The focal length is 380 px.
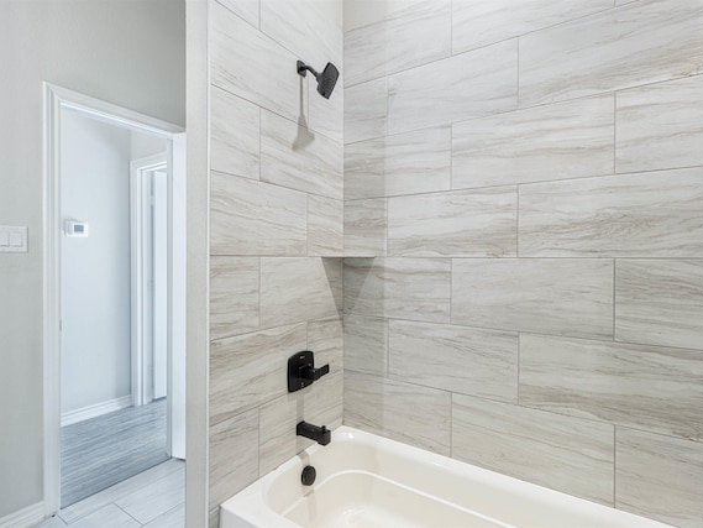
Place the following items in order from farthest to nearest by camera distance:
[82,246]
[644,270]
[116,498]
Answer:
[82,246], [116,498], [644,270]

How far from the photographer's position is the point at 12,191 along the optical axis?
178 cm

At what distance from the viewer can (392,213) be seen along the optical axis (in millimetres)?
1580

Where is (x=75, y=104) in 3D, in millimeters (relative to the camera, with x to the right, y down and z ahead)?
(-1449, -839, 2001)

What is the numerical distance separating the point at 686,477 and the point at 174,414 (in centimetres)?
252

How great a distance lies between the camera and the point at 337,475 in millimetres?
1548

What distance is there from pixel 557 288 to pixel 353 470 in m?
1.09

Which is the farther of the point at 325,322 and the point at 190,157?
the point at 325,322

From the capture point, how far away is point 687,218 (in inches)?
41.7

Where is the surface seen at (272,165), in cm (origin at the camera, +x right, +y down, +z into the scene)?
(-28, -35, 136)

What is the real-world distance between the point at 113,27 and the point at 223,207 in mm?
1782

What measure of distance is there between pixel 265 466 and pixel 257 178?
3.29 feet

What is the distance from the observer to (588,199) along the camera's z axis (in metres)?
1.19

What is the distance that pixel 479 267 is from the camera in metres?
1.38

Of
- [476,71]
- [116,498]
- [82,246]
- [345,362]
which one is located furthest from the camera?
[82,246]

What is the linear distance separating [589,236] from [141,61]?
2561mm

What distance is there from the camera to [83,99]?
2.01m

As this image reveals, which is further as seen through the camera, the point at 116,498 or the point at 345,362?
the point at 116,498

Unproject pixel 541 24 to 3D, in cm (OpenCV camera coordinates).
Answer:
(65, -81, 128)

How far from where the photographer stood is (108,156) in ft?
10.4

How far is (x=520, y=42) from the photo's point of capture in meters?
1.31

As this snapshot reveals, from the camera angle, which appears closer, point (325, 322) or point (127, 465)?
point (325, 322)

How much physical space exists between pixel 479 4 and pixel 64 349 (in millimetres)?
3496
